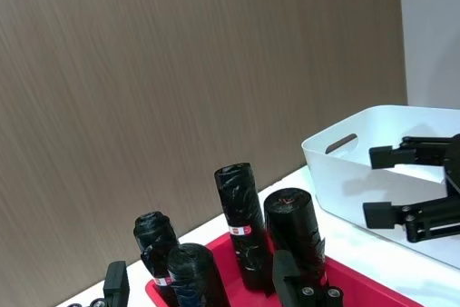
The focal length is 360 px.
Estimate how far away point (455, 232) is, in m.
0.219
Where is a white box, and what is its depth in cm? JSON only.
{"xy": [346, 183], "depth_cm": 49.9}
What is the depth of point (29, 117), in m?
0.492
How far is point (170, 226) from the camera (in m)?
0.395
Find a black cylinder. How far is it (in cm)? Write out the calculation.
Pixel: (197, 282)
Opposite edges: (179, 303), (224, 287)
Apparent span = √((224 - 179)² + (303 - 287)²) = 48 px
Physical span ≈ 4.1 cm
Depth = focal length · physical span / apparent span = 360 · 4.1 / 48 = 30.7 cm
